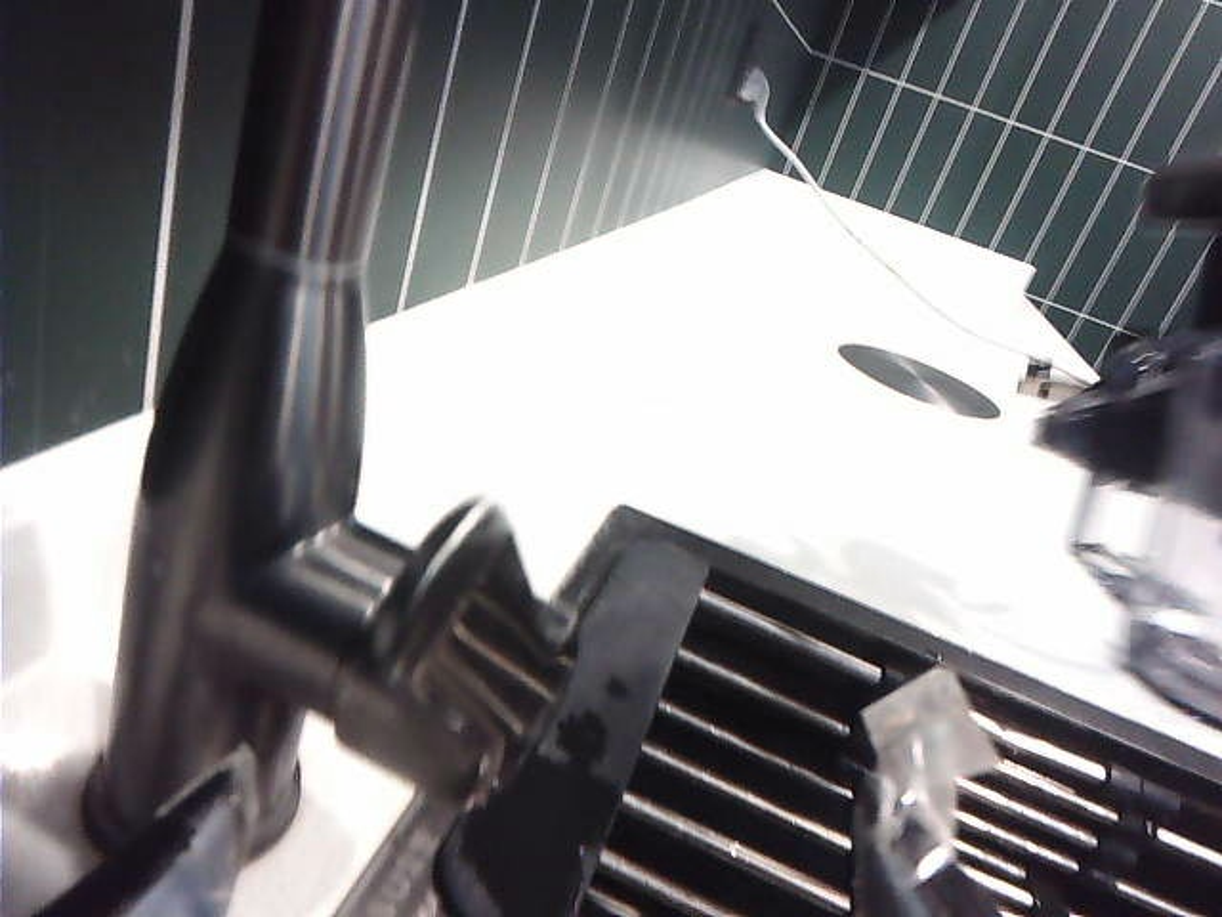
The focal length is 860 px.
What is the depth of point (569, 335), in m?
0.642
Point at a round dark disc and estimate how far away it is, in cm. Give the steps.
Position in the image: (917, 379)
Opposite edges: (841, 348), (997, 415)
Size in pixels = sqrt((997 - 841)^2 + (415 - 348)^2) = 170 px
True size ≈ 16.2 cm
Depth = focal length * true size / size in pixels = 860 * 16.2 / 170 = 82.0 cm
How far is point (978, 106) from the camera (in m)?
1.718
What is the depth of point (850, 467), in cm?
58.5
